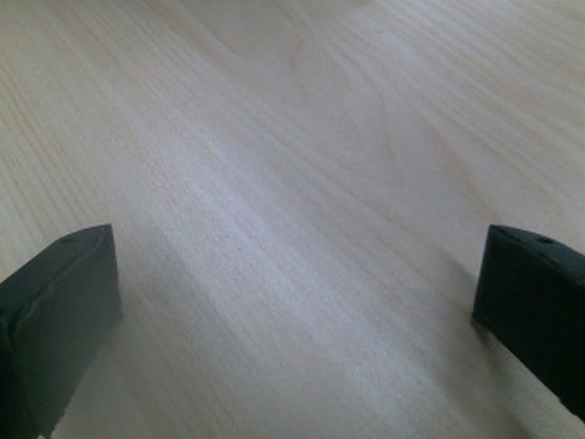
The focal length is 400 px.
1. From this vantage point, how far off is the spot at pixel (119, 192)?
111 mm
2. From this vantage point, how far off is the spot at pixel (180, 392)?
88 mm
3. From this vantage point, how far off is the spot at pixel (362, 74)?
138 mm
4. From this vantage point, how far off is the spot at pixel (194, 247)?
105 mm
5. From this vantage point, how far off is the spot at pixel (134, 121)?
123 mm
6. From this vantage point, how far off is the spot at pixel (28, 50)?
135 mm
